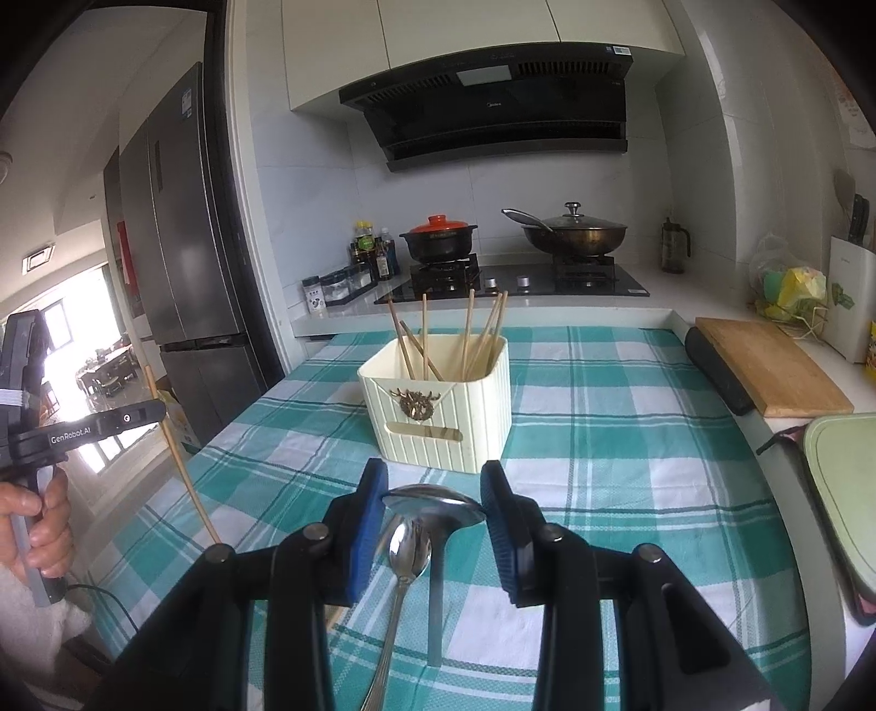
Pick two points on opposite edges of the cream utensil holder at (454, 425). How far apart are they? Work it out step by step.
Real size ~ 17.9 cm
Opposite edges: (434, 334), (434, 467)
Size in the image = 467 - 334 = 133 px
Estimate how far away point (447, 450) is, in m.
0.38
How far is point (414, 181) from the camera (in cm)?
117.9
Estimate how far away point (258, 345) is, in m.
0.96
